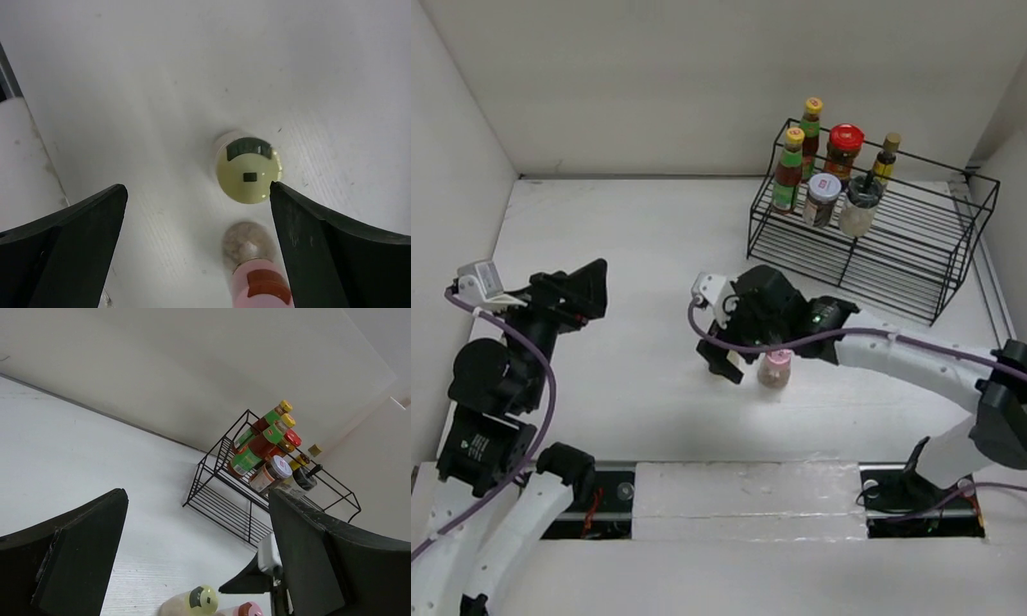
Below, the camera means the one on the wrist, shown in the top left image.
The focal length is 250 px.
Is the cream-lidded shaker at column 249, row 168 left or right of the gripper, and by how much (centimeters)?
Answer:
Estimate: 3.5 centimeters to the right.
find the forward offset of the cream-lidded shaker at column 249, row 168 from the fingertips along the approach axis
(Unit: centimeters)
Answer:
Estimated 2.5 centimeters.
